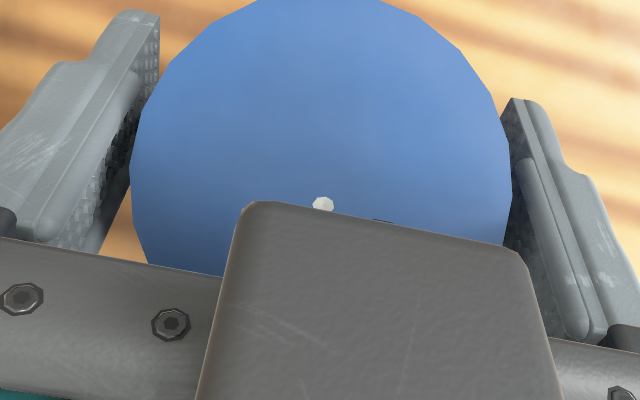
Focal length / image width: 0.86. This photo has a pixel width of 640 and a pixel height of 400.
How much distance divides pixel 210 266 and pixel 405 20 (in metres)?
0.065

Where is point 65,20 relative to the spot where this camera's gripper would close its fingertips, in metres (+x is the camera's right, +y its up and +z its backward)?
(-0.092, 0.035, -0.040)

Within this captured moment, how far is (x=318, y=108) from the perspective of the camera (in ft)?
0.376

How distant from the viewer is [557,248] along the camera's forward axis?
0.365 ft

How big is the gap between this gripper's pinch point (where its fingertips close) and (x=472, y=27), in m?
0.088

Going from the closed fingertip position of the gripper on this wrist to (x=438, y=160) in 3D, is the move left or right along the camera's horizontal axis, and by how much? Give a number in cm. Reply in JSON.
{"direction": "right", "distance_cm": 2.2}

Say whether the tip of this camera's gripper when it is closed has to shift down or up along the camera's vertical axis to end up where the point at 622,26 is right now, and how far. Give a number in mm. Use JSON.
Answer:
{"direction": "up", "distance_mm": 41}

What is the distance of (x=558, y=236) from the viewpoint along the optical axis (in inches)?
4.47

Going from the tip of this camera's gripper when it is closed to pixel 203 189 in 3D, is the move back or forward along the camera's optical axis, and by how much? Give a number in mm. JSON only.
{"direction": "back", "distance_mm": 44}

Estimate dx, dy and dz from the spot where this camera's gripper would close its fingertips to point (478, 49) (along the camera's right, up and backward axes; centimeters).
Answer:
(5.8, 3.0, -5.7)

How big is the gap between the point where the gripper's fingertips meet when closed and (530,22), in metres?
0.107

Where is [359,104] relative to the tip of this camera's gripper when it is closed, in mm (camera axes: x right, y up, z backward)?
(5, -8, 40)

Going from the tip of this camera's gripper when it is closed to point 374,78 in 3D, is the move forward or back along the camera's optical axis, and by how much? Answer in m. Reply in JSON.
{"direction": "back", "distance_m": 0.040}

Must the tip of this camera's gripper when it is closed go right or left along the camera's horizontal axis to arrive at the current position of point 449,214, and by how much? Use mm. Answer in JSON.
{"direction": "right", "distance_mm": 25}

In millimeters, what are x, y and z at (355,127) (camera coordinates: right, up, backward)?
(7, 15, -116)

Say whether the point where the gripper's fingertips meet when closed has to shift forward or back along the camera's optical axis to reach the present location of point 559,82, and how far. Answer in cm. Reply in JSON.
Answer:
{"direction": "forward", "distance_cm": 6.1}

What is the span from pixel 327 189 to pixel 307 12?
1.45 inches

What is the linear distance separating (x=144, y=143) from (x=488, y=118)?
0.236ft

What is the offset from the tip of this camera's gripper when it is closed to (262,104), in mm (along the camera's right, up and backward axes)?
(-15, -9, 42)

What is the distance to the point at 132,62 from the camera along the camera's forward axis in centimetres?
12.4
